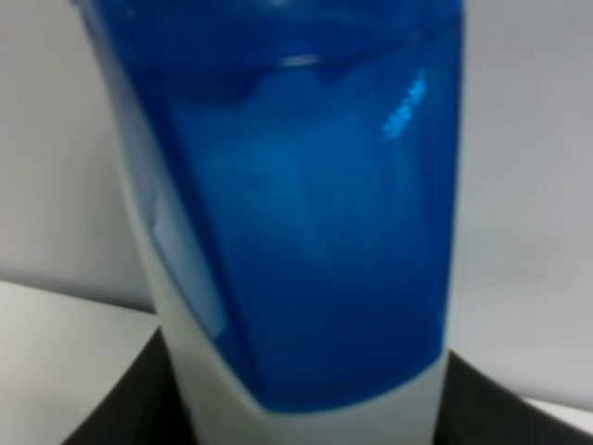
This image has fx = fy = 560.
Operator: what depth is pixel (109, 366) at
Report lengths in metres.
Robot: I'd estimate 0.207m.
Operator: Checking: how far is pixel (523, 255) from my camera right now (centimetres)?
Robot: 16.6cm from the camera.
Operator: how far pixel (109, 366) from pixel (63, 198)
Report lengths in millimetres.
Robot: I get 65mm.
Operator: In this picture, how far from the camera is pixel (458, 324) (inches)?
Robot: Pixel (458, 324) sits about 7.7in away.
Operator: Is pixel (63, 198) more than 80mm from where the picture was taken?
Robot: yes
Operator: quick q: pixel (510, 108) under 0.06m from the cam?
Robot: no
